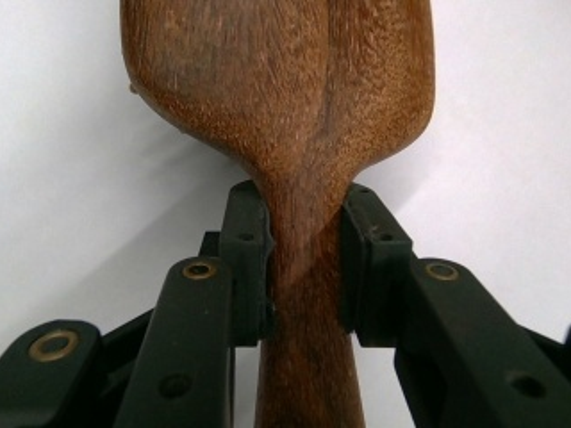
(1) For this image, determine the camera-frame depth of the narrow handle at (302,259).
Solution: Approx. 8.0 cm
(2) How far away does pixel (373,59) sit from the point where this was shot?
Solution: Approx. 8.1 cm
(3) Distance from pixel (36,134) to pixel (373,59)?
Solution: Approx. 10.5 cm
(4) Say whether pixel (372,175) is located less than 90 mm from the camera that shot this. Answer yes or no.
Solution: No
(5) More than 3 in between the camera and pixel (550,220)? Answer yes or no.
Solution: Yes
